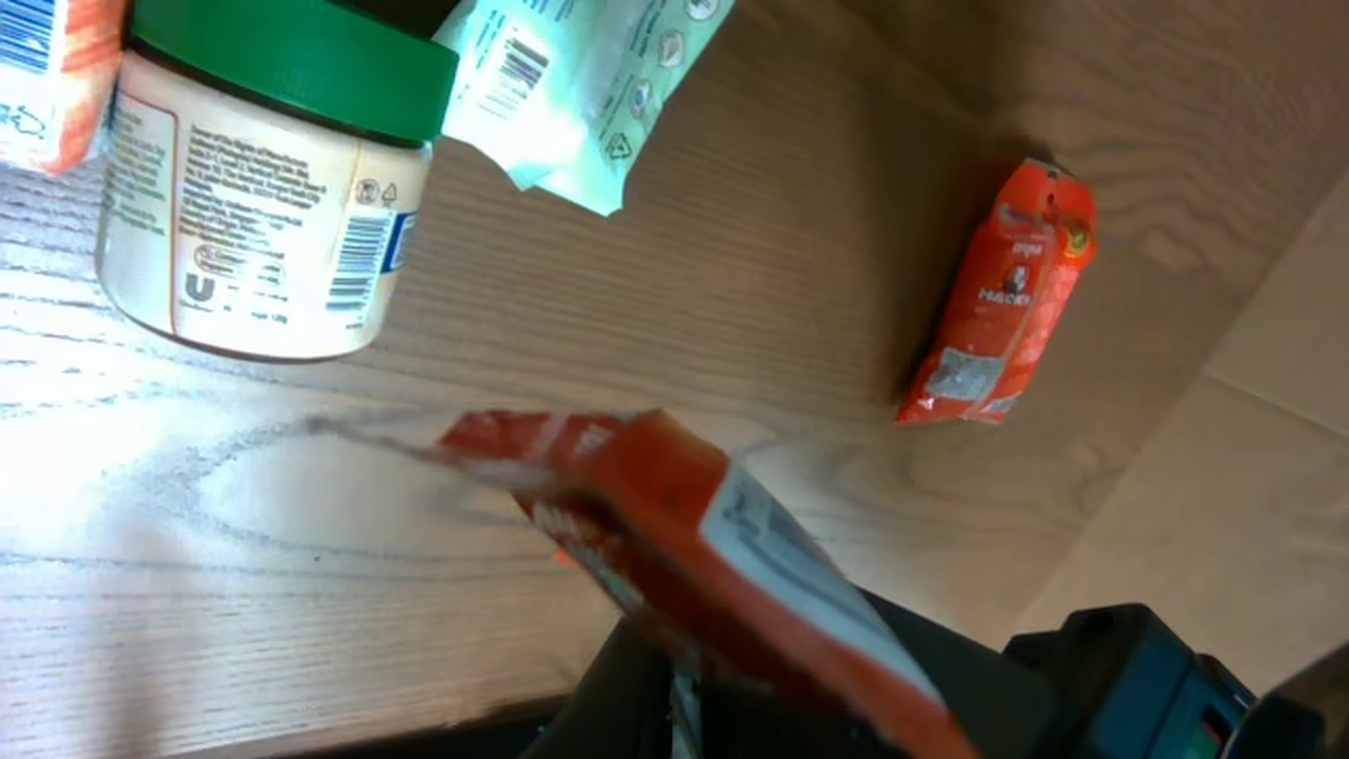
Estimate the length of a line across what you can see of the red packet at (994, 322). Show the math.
Actual size: about 15.3 cm
Endpoints: (947, 417), (1068, 176)
Apparent size = sqrt((1068 - 947)^2 + (417 - 176)^2) = 270 px
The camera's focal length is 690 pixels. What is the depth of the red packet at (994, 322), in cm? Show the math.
Depth = focal length * actual size / apparent size = 690 * 15.3 / 270 = 39.1 cm
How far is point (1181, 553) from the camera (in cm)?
74.2
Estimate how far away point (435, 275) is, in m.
0.24
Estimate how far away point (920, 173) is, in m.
0.34
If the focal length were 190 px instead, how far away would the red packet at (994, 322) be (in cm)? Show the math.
Depth = focal length * actual size / apparent size = 190 * 15.3 / 270 = 10.8 cm
